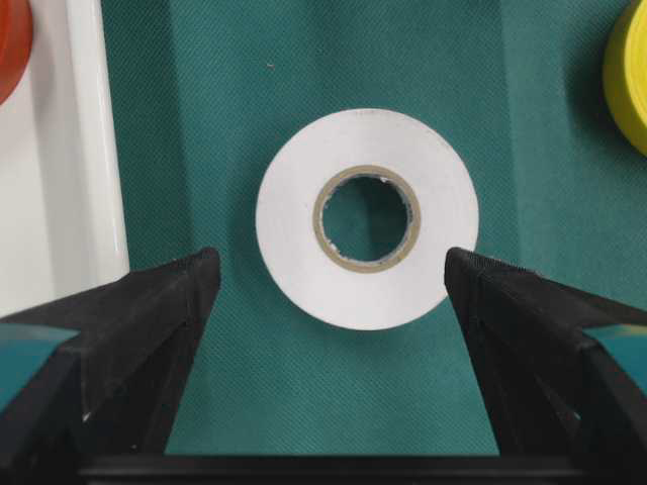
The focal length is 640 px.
Q: Now find how far the surface at (458,346) is from the white tape at (366,216). (in centimetres) Leave out the unit.
A: 5.9
Q: The white tape at (366,216) is how far from the camera, in centimetres? Leave out the unit.
A: 23.8
Q: How big is the depth gap between the surface at (266,225) and the surface at (613,360), in centimetres? Leave out the unit.
A: 13.0
Q: does the surface at (458,346) exceed 14 cm in distance from the camera
Reply YES or NO.
A: YES
Q: the depth at the surface at (230,427), in centimetres? Leave out the unit.
A: 24.0
